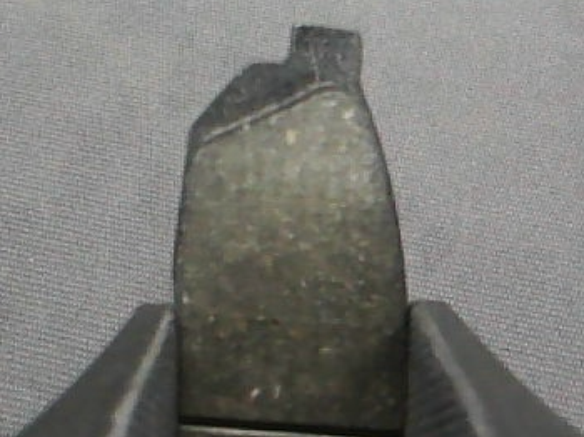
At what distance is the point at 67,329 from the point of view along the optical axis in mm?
301

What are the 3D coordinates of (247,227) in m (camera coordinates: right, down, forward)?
(-0.006, 0.001, 0.113)

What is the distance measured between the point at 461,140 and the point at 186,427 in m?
0.253

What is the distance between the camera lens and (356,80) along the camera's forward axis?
11.6 cm

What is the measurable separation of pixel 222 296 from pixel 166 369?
15 millimetres

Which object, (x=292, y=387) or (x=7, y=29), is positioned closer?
(x=292, y=387)

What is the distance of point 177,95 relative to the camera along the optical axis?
35.5 cm

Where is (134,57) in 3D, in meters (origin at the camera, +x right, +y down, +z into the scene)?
(-0.071, -0.072, 0.365)

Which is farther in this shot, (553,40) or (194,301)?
(553,40)

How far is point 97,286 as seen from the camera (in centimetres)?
30.9

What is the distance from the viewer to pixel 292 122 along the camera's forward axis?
112 millimetres

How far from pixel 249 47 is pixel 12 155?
113 millimetres

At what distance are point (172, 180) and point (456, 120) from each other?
0.123m

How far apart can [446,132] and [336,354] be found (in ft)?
0.809

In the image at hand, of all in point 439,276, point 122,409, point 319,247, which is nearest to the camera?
point 122,409

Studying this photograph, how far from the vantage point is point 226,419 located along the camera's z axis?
11.7 centimetres

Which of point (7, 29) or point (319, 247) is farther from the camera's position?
point (7, 29)

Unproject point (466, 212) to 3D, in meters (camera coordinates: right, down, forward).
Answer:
(0.069, -0.002, 0.329)

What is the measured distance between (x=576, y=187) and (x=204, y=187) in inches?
10.14

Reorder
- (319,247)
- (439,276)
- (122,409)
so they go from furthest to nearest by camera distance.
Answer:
(439,276), (319,247), (122,409)

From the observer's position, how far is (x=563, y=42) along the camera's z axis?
0.376 meters

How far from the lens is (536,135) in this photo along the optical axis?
34.9cm

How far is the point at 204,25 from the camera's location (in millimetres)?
376
